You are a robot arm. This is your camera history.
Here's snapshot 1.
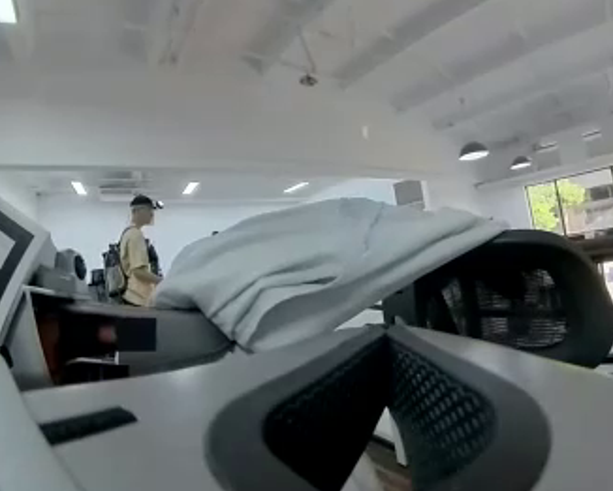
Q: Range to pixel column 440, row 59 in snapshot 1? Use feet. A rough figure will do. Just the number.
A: 11
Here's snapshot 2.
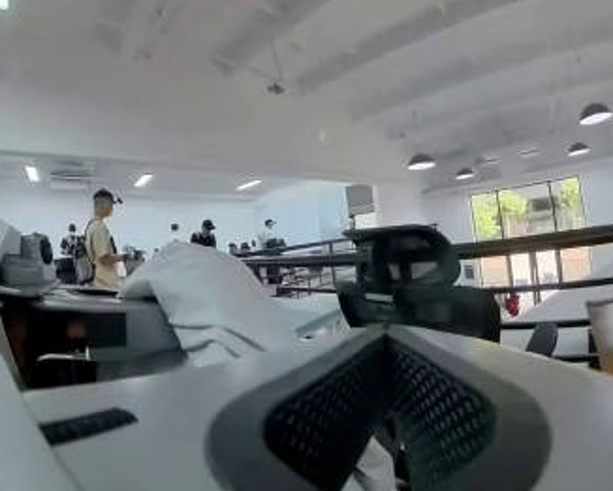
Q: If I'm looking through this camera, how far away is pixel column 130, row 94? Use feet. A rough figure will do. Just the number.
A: 11
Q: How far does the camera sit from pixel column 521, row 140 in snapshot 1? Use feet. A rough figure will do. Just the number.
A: 16
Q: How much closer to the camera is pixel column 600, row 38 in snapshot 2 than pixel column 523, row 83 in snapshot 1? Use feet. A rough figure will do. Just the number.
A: 5
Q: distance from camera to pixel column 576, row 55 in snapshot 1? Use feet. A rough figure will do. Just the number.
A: 8
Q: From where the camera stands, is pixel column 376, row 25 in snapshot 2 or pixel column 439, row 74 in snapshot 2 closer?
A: pixel column 376, row 25 in snapshot 2
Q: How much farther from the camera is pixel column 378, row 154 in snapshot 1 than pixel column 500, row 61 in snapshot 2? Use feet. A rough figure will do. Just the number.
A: 6
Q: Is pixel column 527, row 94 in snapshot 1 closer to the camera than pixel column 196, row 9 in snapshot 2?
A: No.
